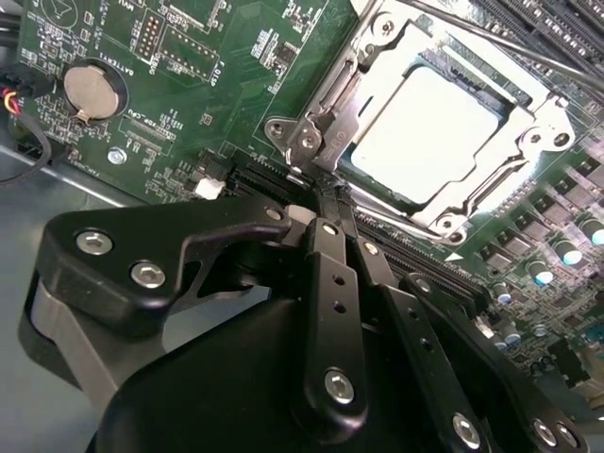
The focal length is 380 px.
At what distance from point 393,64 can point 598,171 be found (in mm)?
91

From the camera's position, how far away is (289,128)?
0.146 metres

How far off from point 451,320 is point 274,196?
3.43 inches

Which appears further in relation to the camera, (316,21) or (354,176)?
(354,176)

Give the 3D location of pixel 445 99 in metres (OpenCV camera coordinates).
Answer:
(0.050, -0.043, 0.128)

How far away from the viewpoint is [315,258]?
97 millimetres

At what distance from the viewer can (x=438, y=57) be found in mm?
124

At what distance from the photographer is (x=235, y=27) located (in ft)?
0.418

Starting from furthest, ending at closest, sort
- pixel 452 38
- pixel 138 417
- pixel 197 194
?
pixel 197 194 → pixel 452 38 → pixel 138 417

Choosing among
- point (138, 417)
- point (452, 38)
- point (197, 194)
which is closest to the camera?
point (138, 417)

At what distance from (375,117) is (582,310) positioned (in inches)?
6.16

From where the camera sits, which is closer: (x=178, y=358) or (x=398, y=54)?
(x=178, y=358)

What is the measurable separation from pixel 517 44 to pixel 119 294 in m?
0.139

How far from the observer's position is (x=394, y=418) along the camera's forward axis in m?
0.069

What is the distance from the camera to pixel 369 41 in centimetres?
12.2

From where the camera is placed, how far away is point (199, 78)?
13.8 centimetres

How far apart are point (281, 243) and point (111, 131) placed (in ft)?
0.307

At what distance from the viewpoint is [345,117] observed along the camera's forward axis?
13.5 cm

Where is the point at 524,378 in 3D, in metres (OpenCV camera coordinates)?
(0.054, 0.037, 0.089)

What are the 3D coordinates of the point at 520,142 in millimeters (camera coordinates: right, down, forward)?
(82, -30, 138)

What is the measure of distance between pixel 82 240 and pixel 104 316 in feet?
0.051

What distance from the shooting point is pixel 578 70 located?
12.6 centimetres

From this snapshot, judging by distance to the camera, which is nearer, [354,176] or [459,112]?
[459,112]
